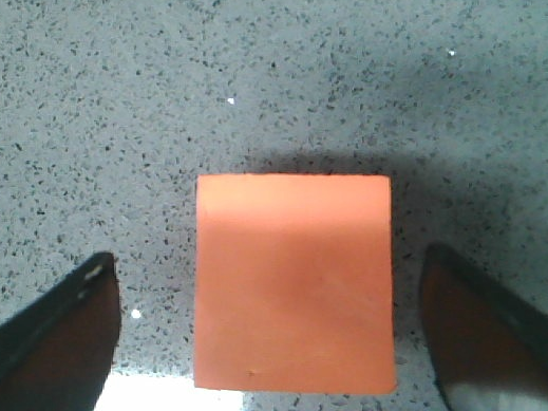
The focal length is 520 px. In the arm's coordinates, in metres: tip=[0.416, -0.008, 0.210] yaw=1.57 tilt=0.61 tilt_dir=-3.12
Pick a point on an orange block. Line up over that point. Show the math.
Orange block: pixel (294, 280)
Going straight down, the gripper lands at: (282, 286)
Gap right in the image ≈ 0.003 m
Gap up in the image ≈ 0.002 m
Image right, in the arm's axes = (cos(yaw), sin(yaw)) = (cos(1.57), sin(1.57)) = (0.001, 1.000)
Image up, in the arm's axes = (-sin(yaw), cos(yaw)) = (-1.000, 0.001)
Move = gap right × image right + gap up × image up = 0.003 × (0.001, 1.000) + 0.002 × (-1.000, 0.001) = (-0.002, 0.003) m
Target = tip + move = (0.416, -0.008) + (-0.002, 0.003) = (0.414, -0.005) m
Length of the move = √((-0.002)² + 0.003²) = 0.004 m
Lined up before the move (within 0.02 m)? 0.004 < 0.02, so yes
